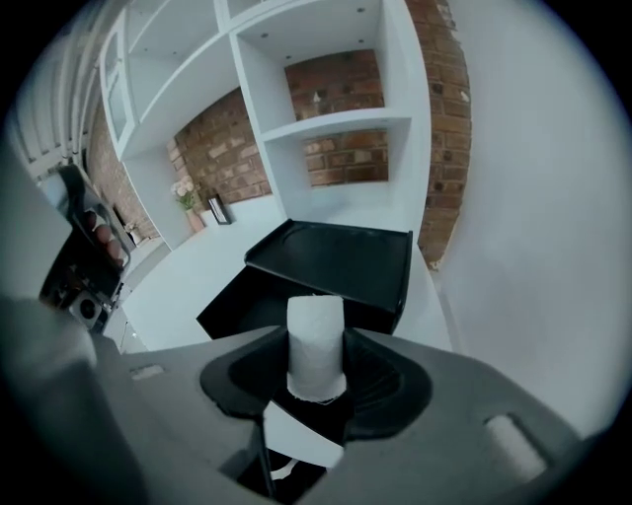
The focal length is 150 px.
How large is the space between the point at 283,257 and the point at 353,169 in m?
0.472

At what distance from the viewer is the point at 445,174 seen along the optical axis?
39.5cm

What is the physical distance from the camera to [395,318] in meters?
0.128

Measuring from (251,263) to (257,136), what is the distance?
235 mm

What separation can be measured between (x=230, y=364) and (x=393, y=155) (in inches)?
18.68

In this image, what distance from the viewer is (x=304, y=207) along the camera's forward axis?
1.420 ft

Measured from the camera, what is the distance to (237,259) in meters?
0.415

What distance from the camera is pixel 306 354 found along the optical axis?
85 mm

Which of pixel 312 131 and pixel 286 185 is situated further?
pixel 286 185

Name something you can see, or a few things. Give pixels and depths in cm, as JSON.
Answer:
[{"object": "brick wall", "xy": [340, 159], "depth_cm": 50.4}, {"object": "small white roll", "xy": [317, 324], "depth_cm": 8.9}, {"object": "open black box", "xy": [247, 302], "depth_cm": 24.1}]

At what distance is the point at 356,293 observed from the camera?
15.5cm

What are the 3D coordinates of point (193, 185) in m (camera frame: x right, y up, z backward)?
(-0.652, 0.341, -0.606)

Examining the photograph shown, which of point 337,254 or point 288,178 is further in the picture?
point 288,178

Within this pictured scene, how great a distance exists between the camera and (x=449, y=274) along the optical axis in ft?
1.593

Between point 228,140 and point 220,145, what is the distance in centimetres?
5.4

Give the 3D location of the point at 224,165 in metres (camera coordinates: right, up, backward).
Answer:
(-0.456, 0.420, -0.599)

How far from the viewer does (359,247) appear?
20.9cm

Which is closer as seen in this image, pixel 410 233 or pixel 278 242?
pixel 410 233
